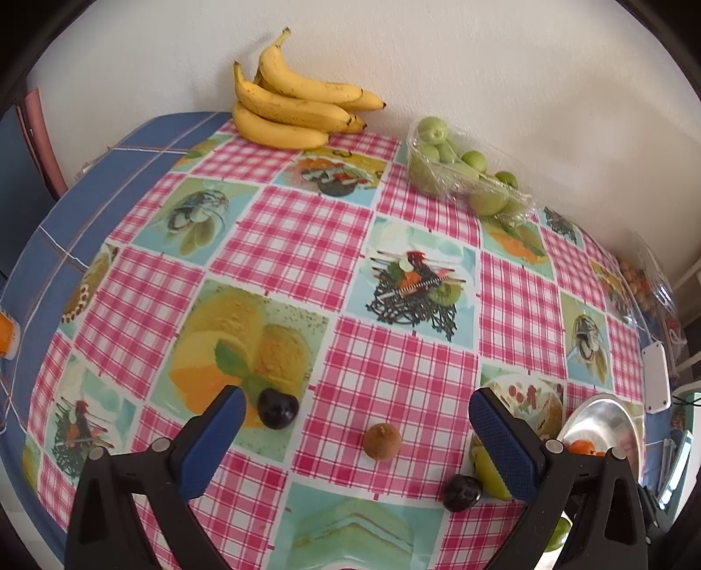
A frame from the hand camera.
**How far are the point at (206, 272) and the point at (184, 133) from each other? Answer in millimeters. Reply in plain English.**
Straight-line distance, the point at (206, 272) to the point at (184, 133): 341 millimeters.

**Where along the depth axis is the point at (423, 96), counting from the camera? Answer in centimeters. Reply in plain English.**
The point at (423, 96) is at a depth of 29.6 centimeters.

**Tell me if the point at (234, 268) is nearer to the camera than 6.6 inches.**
no

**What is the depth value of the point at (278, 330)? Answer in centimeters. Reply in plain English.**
The point at (278, 330) sits 19.7 centimeters from the camera.

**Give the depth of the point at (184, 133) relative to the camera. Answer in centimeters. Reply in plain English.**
Seen from the camera, the point at (184, 133) lies at a depth of 32.4 centimeters.

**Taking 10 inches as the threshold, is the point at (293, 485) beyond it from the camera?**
no

